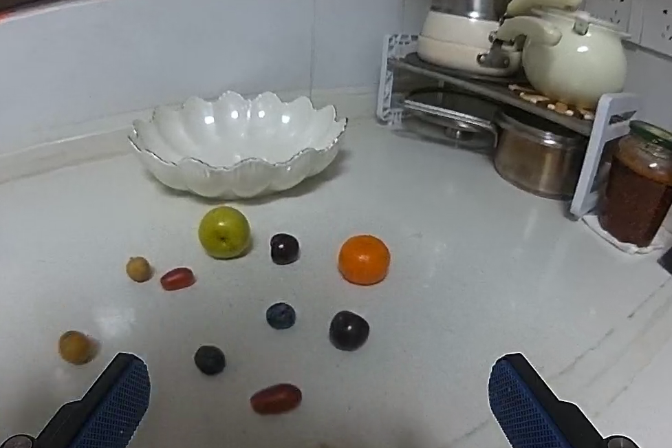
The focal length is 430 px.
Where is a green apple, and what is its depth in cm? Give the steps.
Location: (223, 231)
Endpoints: (224, 206), (224, 259)
Size in the image = 259 − 206 = 53 px
True size ≈ 4.9 cm
Depth = focal length × true size ÷ size in the image = 430 × 4.9 ÷ 53 = 39.8 cm
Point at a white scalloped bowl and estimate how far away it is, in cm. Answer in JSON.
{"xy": [227, 147], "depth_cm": 61.2}
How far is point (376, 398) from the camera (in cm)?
27.0
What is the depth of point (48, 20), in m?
0.465
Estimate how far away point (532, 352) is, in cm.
30.2
